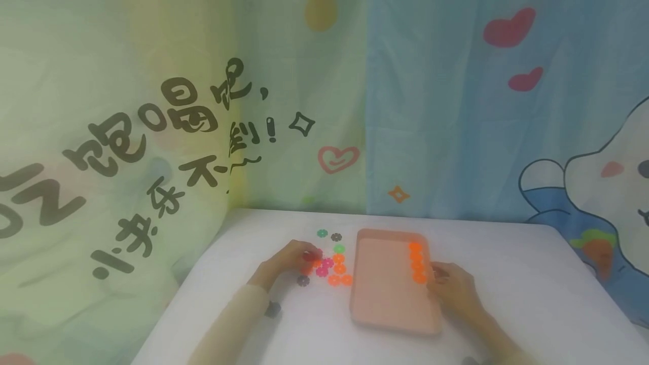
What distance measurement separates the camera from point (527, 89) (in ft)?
1.662

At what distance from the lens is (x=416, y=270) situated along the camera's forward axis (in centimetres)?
62.2

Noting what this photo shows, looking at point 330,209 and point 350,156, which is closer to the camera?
point 350,156

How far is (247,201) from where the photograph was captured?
84.8cm

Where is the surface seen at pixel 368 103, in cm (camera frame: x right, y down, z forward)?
(12.1, -20.4, 57.5)

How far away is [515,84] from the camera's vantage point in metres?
0.499

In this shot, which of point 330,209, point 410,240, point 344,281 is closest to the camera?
point 344,281

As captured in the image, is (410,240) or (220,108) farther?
(410,240)

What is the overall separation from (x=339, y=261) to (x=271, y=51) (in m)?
0.586

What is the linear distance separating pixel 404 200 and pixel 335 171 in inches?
8.81

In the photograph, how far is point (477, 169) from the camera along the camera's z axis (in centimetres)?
63.3

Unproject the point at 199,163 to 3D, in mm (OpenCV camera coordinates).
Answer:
(-287, -54, 616)

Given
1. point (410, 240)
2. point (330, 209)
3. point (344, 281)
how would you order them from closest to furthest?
point (344, 281), point (410, 240), point (330, 209)

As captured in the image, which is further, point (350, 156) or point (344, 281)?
point (350, 156)

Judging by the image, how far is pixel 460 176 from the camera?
649mm

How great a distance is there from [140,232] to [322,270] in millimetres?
422

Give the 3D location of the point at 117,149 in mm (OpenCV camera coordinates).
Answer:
(-361, -67, 454)

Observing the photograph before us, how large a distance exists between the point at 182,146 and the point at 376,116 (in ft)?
1.494

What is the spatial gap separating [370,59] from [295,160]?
0.354m

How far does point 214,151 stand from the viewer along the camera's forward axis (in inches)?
24.02

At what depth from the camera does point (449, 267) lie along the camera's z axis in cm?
52.9

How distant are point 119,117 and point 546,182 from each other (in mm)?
989

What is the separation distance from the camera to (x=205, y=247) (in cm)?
72.0
